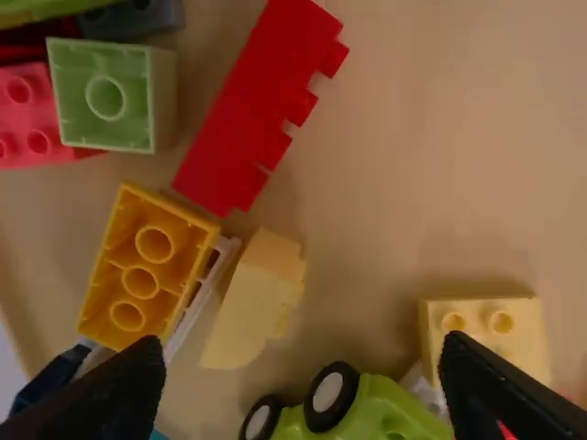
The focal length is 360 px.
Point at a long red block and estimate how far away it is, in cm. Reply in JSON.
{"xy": [29, 127], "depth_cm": 12.1}
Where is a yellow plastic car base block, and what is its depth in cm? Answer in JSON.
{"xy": [156, 249], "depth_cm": 12.2}
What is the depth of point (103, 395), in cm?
6.7
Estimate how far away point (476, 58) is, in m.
0.12
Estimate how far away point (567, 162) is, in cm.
12.8
